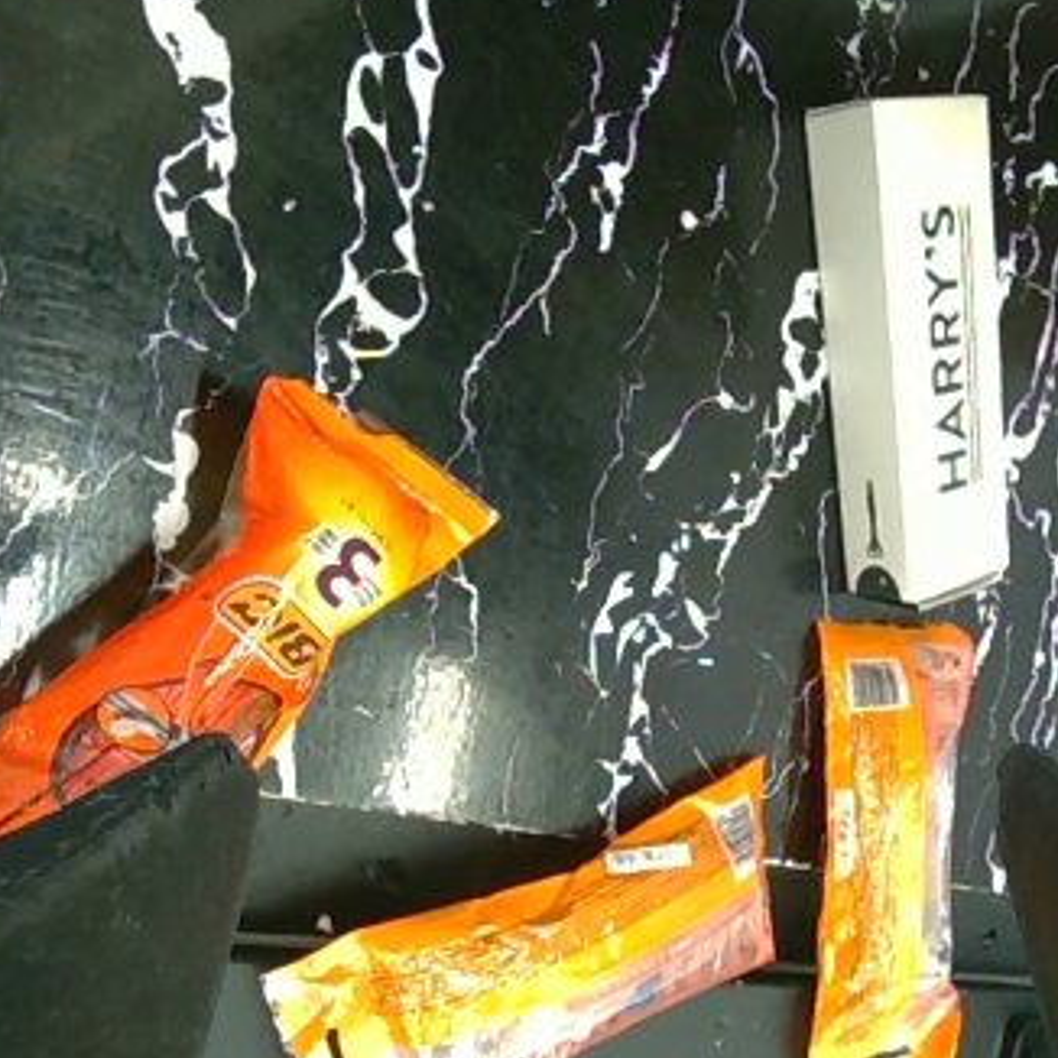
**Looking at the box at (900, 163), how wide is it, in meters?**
0.060 meters

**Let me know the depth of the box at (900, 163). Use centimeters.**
40.3 centimeters

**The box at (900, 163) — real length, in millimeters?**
166 millimeters

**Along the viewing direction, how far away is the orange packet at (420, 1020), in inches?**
13.8 inches

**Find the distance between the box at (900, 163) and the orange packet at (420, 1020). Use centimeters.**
29.9 centimeters

